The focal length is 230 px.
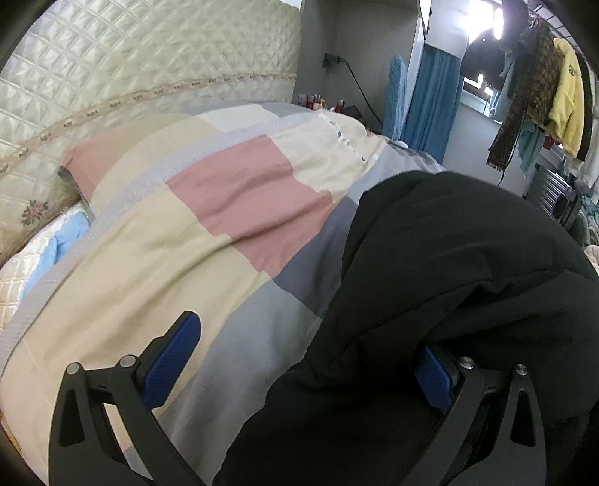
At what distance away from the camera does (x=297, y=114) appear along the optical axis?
43.2cm

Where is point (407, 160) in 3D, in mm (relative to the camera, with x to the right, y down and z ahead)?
(280, -217, 507)

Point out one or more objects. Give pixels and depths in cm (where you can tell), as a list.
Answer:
- pink pillow (97, 149)
- patchwork quilt (224, 224): 23.1 cm
- quilted cream headboard (131, 67)
- big black padded jacket (467, 243)

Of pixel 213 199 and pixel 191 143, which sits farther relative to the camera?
pixel 191 143

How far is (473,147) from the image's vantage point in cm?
138.2

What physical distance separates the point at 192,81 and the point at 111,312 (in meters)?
0.534

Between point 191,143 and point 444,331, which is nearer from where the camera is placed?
point 444,331

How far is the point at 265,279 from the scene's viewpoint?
0.673 ft

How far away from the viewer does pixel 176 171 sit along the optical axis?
23.1cm

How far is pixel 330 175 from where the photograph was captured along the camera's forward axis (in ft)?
1.207

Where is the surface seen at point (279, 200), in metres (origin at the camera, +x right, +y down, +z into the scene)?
(-0.022, -0.058, 0.286)

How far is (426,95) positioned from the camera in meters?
1.267

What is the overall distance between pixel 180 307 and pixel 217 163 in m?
0.180

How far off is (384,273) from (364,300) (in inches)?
0.61

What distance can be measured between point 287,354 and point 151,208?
19.1cm

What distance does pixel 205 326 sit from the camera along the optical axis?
0.506ft

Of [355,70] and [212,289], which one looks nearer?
[212,289]

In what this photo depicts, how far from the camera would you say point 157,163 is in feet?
0.768
